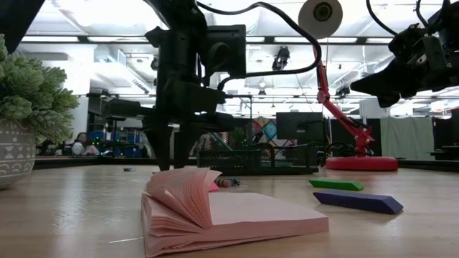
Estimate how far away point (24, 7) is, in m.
0.380
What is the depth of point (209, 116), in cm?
36.7
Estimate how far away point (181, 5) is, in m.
0.321
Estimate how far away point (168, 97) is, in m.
0.305
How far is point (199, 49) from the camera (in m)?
0.332
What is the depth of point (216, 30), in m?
0.343
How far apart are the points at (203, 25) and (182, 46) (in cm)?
4.1
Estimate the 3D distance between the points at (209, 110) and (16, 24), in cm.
36.8
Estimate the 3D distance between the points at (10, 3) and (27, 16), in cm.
2.7
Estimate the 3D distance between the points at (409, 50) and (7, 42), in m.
0.669
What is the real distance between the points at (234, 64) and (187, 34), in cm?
8.3
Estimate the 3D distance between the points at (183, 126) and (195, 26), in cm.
14.4
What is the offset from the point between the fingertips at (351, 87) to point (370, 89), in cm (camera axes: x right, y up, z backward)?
2.2, -0.6, 1.9
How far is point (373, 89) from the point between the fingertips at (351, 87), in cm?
3.4
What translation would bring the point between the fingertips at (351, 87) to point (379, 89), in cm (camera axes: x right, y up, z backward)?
3.3, -0.8, 2.6
